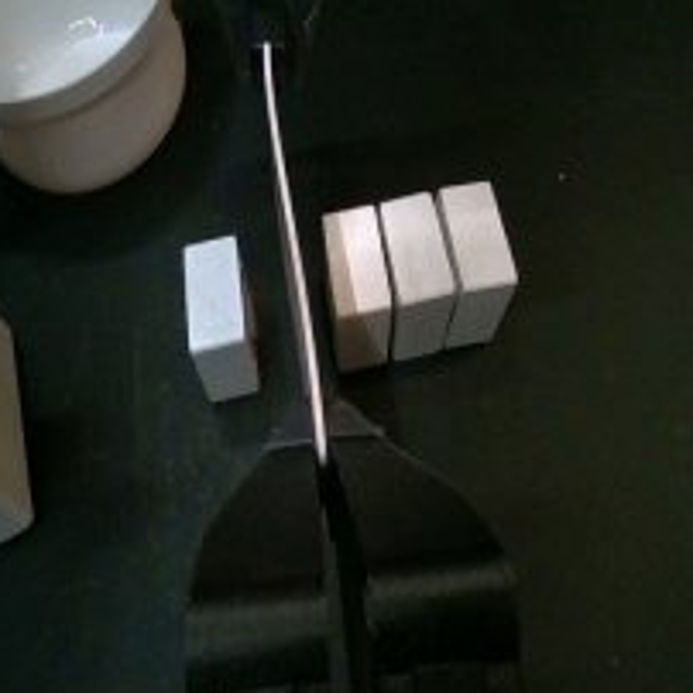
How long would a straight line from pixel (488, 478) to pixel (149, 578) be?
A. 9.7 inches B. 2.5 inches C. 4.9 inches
C
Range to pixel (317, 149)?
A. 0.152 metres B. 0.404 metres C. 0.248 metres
C
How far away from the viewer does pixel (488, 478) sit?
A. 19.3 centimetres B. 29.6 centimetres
A
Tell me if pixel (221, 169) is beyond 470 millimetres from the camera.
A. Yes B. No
B
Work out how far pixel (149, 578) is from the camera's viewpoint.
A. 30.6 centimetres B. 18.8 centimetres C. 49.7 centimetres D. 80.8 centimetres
B
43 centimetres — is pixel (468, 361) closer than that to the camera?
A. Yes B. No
A
